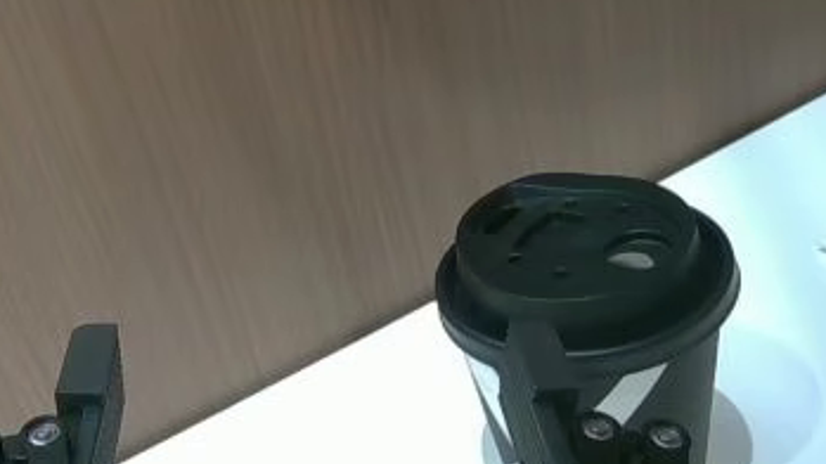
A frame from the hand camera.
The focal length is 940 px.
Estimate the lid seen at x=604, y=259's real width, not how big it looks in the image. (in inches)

I'd estimate 3.4 in.

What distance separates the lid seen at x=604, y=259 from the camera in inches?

The camera is 10.8 in from the lid seen at x=604, y=259.

